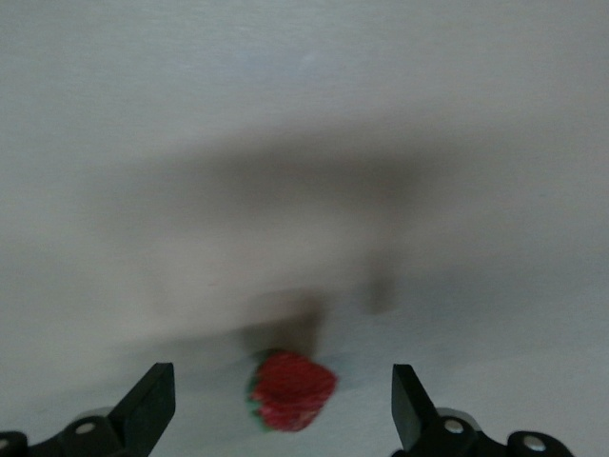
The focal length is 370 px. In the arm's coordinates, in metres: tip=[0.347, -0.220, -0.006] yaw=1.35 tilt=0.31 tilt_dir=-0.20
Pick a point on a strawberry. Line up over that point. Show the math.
Strawberry: at (292, 386)
Spot straight below the gripper: (284, 372)
Error right in the picture ≈ 0.005 m
Error up in the picture ≈ 0.007 m (measured parallel to the ground, though from here the point appears below the landing spot)
Picture right, in the arm's axes = (cos(yaw), sin(yaw)) = (cos(1.35), sin(1.35)) = (0.219, 0.976)
Picture up, in the arm's axes = (-sin(yaw), cos(yaw)) = (-0.976, 0.219)
Move = error right * picture right + error up * picture up = 0.005 * (0.219, 0.976) + 0.007 * (-0.976, 0.219) = (-0.006, 0.006) m
Target = tip + move = (0.347, -0.220) + (-0.006, 0.006) = (0.341, -0.214) m
Distance to move = sqrt((-0.006)^2 + 0.006^2) = 0.008 m
Lined up to begin with (within 0.02 m)? 0.008 < 0.02, so yes
